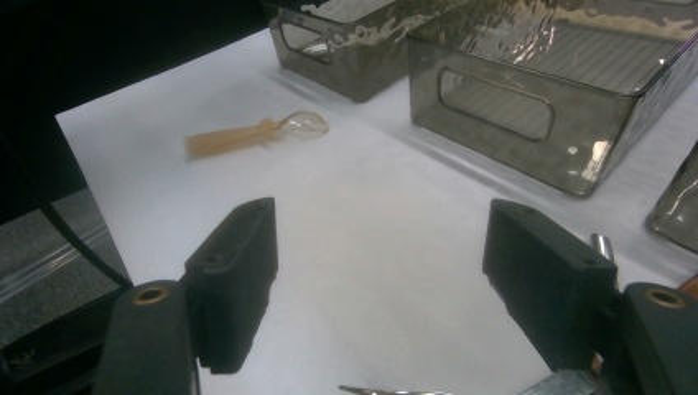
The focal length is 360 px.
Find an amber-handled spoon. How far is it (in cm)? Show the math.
Pixel: (303, 125)
Opposite edges: (186, 145), (324, 121)
Apparent size = √((324 − 186)² + (145 − 121)²) = 140 px
Actual size ≈ 12.6 cm
Distance = focal length × actual size ÷ apparent size = 360 × 12.6 ÷ 140 = 32.4 cm
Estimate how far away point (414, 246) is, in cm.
22.4
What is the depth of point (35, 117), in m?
1.048
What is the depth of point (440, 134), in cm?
29.3
